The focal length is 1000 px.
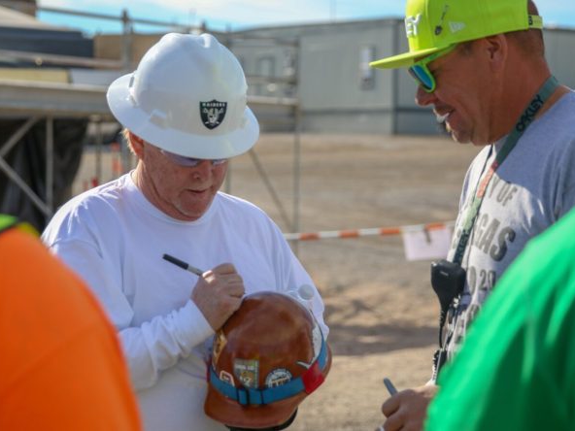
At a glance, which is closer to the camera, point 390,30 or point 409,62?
point 409,62

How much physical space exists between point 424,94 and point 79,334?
1.71 m

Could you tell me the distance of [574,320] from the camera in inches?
46.4

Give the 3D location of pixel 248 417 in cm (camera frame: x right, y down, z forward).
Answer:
(-10, 54, 264)

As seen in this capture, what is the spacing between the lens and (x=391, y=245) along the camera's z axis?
17384mm

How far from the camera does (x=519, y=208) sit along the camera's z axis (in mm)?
2498

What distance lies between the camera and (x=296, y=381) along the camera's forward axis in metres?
2.65

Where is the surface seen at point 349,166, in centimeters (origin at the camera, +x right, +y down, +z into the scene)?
(186, -148, 3011)

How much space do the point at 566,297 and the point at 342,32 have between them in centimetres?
4148

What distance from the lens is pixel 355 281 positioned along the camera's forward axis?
13946mm

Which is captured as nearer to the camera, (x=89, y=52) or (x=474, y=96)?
(x=474, y=96)

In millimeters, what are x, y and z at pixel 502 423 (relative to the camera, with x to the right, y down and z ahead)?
(273, 265, 1278)

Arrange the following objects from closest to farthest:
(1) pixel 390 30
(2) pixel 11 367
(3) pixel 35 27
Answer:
(2) pixel 11 367 → (3) pixel 35 27 → (1) pixel 390 30

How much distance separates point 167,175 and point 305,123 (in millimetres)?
41784

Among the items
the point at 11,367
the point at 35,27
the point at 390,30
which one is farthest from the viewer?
the point at 390,30

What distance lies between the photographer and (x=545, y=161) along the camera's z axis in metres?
2.51

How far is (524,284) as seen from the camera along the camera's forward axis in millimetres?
1243

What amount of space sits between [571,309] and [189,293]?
1.76 metres

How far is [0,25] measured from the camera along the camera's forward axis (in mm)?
12756

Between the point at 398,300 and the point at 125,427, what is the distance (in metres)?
11.2

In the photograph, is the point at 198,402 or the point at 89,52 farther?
the point at 89,52

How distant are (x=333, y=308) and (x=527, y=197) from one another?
9649 mm

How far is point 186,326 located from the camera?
2676 millimetres
